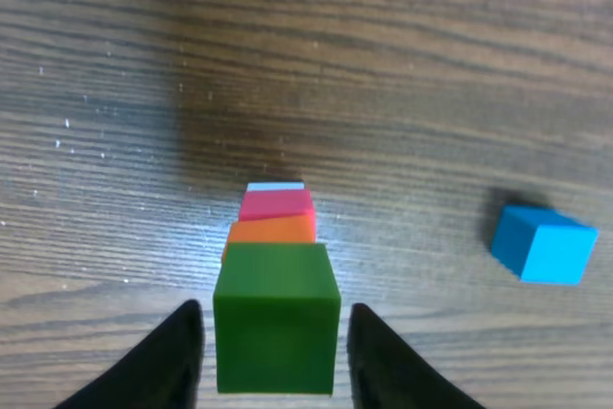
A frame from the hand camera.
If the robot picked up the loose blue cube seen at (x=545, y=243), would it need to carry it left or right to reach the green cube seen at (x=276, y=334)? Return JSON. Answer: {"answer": "left"}
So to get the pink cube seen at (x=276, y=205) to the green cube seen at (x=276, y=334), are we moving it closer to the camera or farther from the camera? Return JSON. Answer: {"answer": "closer"}
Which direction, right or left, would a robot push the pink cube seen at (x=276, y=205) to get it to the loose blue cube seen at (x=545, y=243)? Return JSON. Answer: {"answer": "right"}
